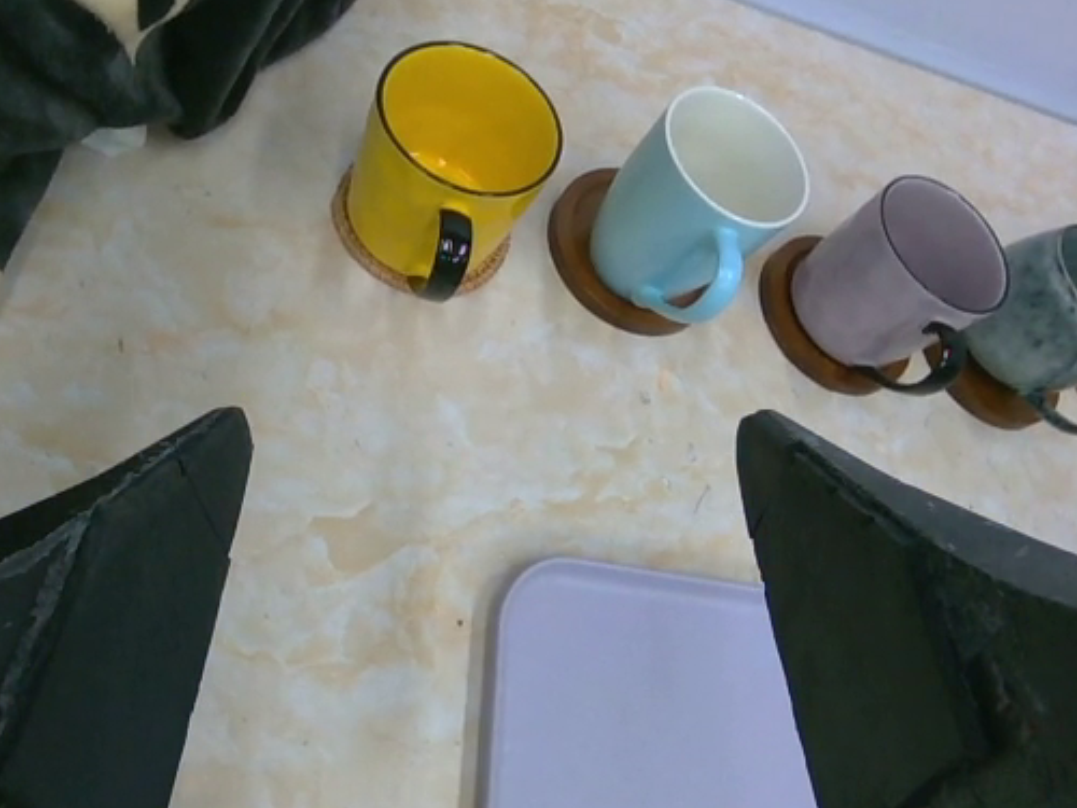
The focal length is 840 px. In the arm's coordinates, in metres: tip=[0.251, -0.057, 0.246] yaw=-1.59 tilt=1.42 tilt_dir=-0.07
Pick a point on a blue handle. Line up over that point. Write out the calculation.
Blue handle: at (724, 285)
Where the gripper would land: (302, 653)
Gap right in the image ~ 0.155 m
Gap up in the image ~ 0.150 m
Image right, in the arm's axes = (cos(yaw), sin(yaw)) = (cos(-1.59), sin(-1.59)) = (-0.019, -1.000)
Image up, in the arm's axes = (-sin(yaw), cos(yaw)) = (1.000, -0.019)
Move = gap right * image right + gap up * image up = 0.155 * (-0.019, -1.000) + 0.150 * (1.000, -0.019) = (0.147, -0.158) m
Goal = tip + move = (0.251, -0.057) + (0.147, -0.158) = (0.398, -0.215) m
Distance to move = sqrt(0.147**2 + (-0.158)**2) = 0.216 m
Lined up already (within 0.02 m)? 0.216 >= 0.02, so no
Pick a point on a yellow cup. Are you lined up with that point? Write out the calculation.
Yellow cup: at (462, 138)
Where the gripper would land: (302, 653)
Gap right in the image ~ 0.046 m
Gap up in the image ~ 0.249 m
Image right, in the arm's axes = (cos(yaw), sin(yaw)) = (cos(-1.59), sin(-1.59)) = (-0.019, -1.000)
Image up, in the arm's axes = (-sin(yaw), cos(yaw)) = (1.000, -0.019)
Move = gap right * image right + gap up * image up = 0.046 * (-0.019, -1.000) + 0.249 * (1.000, -0.019) = (0.248, -0.051) m
Goal = tip + move = (0.251, -0.057) + (0.248, -0.051) = (0.499, -0.108) m
Distance to move = sqrt(0.248**2 + (-0.051)**2) = 0.253 m
Lined up (within 0.02 m)? 0.253 >= 0.02, so no
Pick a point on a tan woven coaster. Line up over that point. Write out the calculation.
Tan woven coaster: at (380, 270)
Where the gripper would land: (302, 653)
Gap right in the image ~ 0.016 m
Gap up in the image ~ 0.182 m
Image right, in the arm's axes = (cos(yaw), sin(yaw)) = (cos(-1.59), sin(-1.59)) = (-0.019, -1.000)
Image up, in the arm's axes = (-sin(yaw), cos(yaw)) = (1.000, -0.019)
Move = gap right * image right + gap up * image up = 0.016 * (-0.019, -1.000) + 0.182 * (1.000, -0.019) = (0.182, -0.019) m
Goal = tip + move = (0.251, -0.057) + (0.182, -0.019) = (0.433, -0.076) m
Distance to move = sqrt(0.182**2 + (-0.019)**2) = 0.183 m
Lined up already (within 0.02 m)? 0.183 >= 0.02, so no
